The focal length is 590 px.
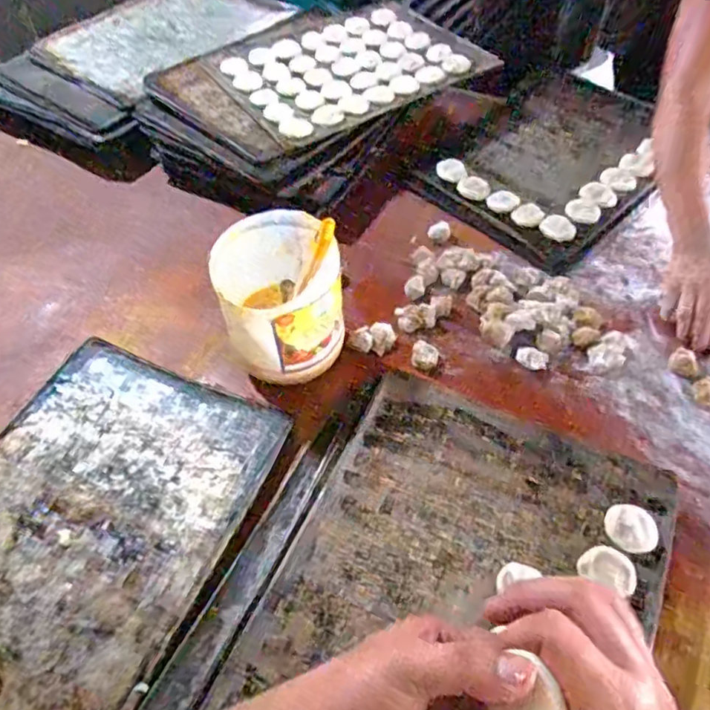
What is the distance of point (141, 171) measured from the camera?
1053 millimetres

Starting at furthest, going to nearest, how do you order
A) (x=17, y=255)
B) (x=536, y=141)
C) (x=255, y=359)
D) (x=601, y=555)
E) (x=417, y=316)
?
(x=536, y=141) > (x=17, y=255) > (x=417, y=316) > (x=255, y=359) > (x=601, y=555)

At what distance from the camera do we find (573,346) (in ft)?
2.541

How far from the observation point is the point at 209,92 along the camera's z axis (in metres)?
1.017

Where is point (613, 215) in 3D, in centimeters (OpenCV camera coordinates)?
(40.4, -21.9, 91.9)

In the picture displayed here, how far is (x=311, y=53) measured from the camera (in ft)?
3.500

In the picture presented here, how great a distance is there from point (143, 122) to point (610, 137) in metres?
0.828

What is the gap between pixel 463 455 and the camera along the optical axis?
0.664 meters

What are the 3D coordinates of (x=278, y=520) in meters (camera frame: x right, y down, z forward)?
(-0.083, 0.179, 0.643)

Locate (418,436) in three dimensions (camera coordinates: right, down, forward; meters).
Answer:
(0.072, 0.092, 0.675)

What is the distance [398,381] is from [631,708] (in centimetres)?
48.3

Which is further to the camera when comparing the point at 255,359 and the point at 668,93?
the point at 668,93

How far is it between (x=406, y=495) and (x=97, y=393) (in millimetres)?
412

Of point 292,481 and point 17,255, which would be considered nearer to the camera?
point 292,481

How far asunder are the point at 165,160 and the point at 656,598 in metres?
0.972

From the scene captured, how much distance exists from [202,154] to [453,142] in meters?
0.424

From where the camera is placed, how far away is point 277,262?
73.9cm

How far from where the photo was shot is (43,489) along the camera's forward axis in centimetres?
69.0

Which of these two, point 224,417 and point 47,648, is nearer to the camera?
point 47,648

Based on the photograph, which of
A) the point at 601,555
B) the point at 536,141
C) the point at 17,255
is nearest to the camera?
the point at 601,555

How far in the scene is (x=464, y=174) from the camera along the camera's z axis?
96.1 cm

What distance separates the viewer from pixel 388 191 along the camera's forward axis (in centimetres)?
96.1

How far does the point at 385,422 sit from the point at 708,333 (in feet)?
1.415
